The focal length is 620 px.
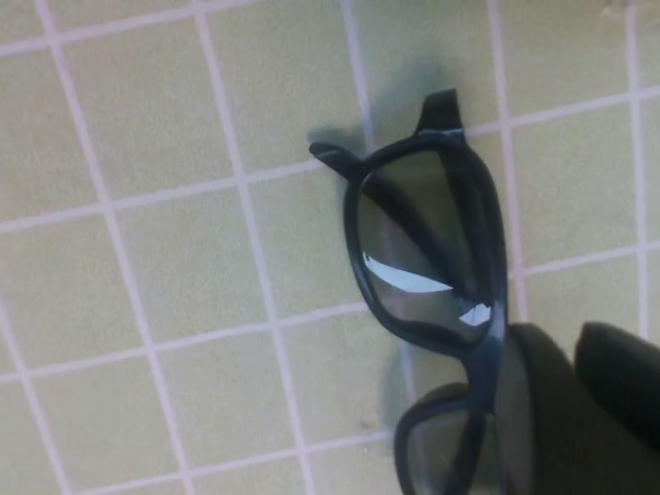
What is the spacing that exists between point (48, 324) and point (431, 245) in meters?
0.12

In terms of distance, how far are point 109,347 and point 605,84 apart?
17.1 centimetres

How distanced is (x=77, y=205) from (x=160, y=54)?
0.05 metres

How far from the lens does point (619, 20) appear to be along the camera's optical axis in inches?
7.23

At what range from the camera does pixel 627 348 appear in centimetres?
10.3

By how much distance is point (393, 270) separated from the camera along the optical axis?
0.630ft

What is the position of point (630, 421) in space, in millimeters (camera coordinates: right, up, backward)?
(44, -23, -92)

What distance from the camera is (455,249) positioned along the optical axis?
19.0cm

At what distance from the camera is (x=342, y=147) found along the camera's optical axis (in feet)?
0.60

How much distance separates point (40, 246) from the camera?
185 mm

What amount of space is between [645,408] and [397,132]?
0.379ft

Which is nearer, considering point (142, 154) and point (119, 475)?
point (142, 154)

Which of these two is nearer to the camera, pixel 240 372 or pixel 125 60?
pixel 125 60

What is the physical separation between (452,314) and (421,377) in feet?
0.10

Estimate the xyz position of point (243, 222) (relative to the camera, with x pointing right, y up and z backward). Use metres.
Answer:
(-0.025, 0.012, -0.188)

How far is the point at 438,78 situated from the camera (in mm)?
182

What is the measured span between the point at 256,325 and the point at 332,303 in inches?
0.99

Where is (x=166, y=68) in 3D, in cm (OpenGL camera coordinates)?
(-4.4, 5.3, -17.4)

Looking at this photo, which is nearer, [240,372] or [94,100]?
[94,100]

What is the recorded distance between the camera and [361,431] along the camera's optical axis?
21.3 centimetres

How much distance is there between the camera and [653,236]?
0.20 metres
